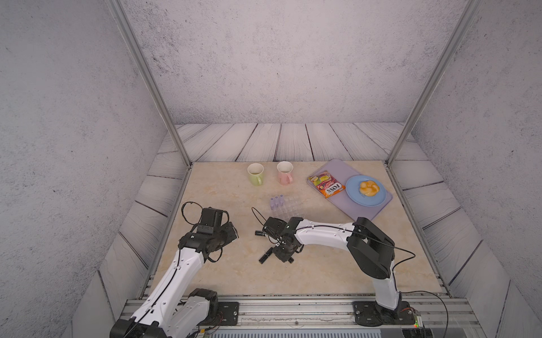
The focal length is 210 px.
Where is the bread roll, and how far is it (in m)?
(369, 188), 1.065 m
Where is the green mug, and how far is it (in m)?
(255, 170), 1.083 m
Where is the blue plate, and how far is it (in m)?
(352, 188), 1.088 m
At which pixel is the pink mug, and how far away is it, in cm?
(284, 168), 108.0 cm
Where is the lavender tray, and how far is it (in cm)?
(343, 172), 118.7 cm
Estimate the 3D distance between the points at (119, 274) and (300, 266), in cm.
63.9
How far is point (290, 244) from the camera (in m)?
0.654
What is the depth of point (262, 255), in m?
0.879
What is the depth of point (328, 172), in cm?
117.5
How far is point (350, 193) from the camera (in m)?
1.079
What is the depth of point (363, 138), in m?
1.148
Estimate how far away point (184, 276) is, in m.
0.486
